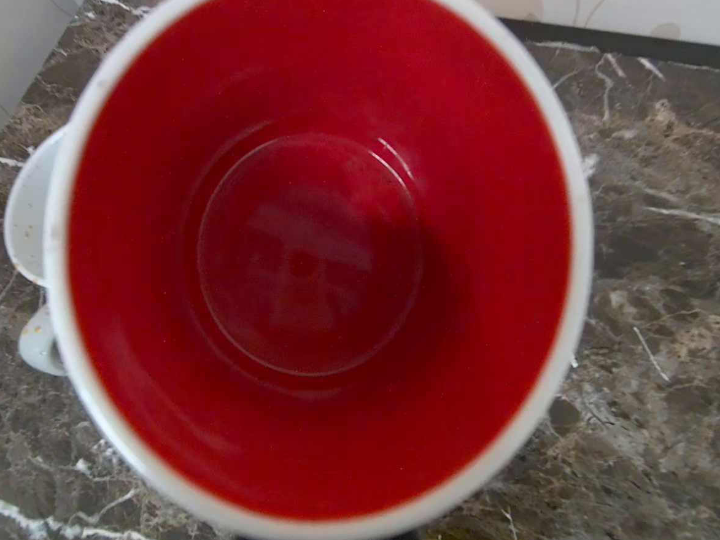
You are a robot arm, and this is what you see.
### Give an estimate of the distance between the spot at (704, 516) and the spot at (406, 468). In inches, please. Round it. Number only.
9

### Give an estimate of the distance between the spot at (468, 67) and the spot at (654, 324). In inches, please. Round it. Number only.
9

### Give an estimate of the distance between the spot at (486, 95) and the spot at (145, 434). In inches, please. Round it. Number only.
3

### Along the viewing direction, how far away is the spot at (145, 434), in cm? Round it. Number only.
6

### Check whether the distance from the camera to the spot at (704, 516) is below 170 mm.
No

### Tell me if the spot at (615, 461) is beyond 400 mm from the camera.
No

